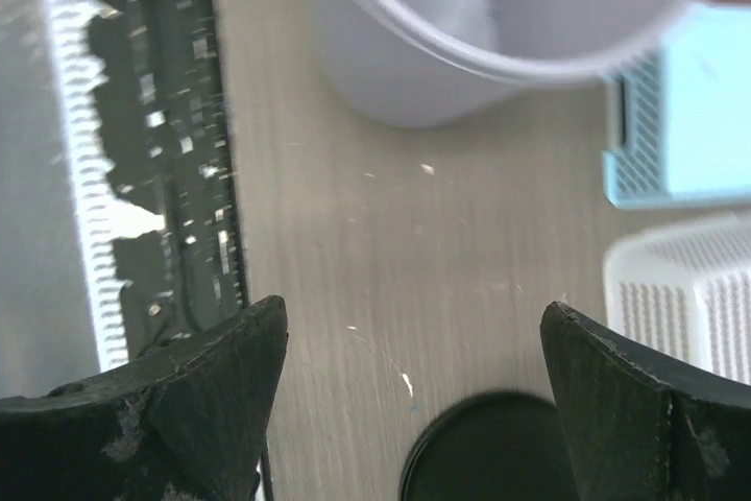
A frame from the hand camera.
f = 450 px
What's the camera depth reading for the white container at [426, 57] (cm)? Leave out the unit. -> 22.4
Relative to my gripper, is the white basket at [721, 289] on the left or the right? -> right
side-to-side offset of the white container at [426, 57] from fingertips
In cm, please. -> right 0.5
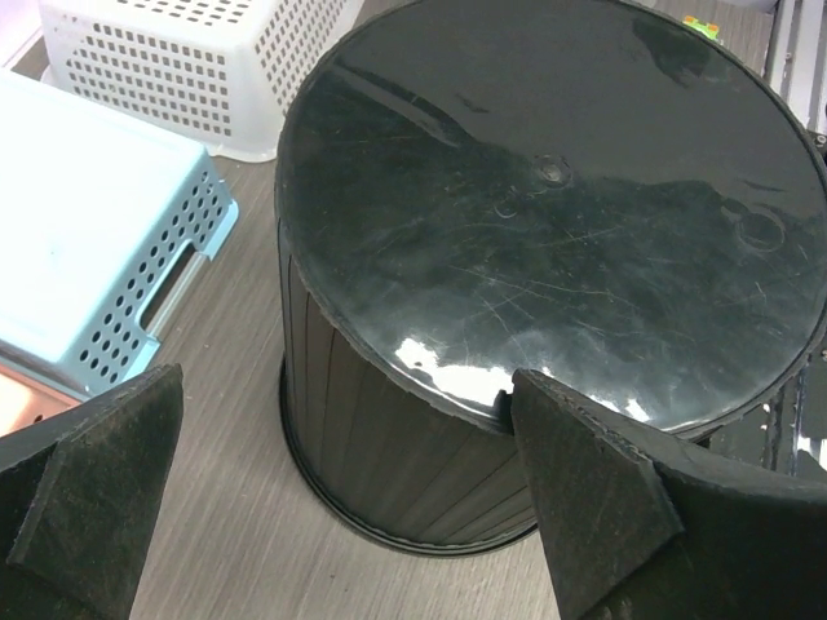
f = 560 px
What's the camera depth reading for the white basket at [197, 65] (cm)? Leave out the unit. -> 46.0
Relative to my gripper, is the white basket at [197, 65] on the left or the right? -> left
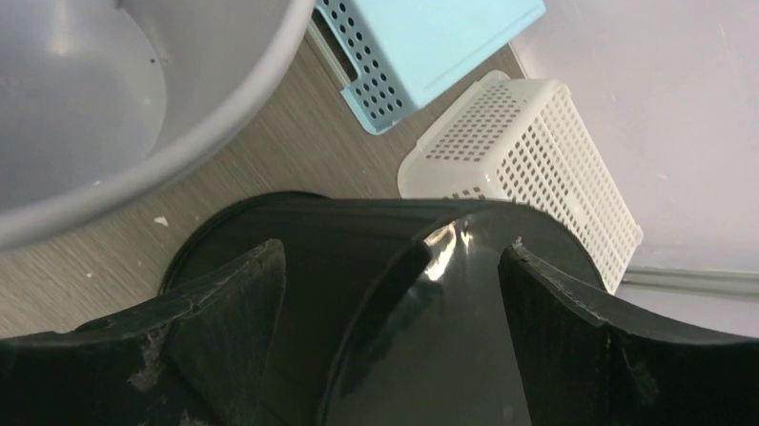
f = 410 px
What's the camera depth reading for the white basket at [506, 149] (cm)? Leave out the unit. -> 43.7
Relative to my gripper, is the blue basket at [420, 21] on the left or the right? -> right
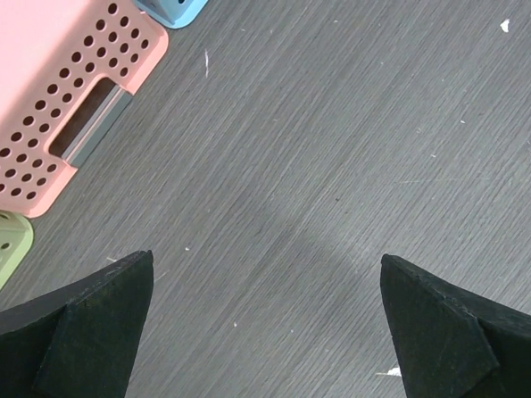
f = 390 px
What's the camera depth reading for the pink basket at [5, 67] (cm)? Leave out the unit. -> 26.4
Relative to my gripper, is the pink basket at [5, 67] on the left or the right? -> left
